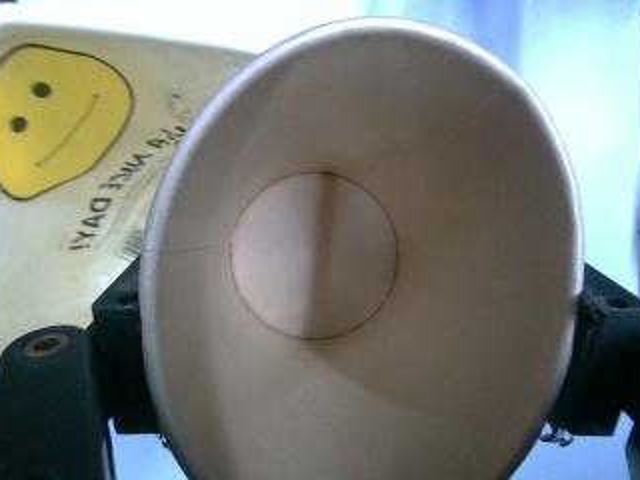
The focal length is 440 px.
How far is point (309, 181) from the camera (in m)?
0.12
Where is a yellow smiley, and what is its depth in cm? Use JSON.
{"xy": [57, 95], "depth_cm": 21.3}
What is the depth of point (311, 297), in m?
0.13
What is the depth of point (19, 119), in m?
0.21
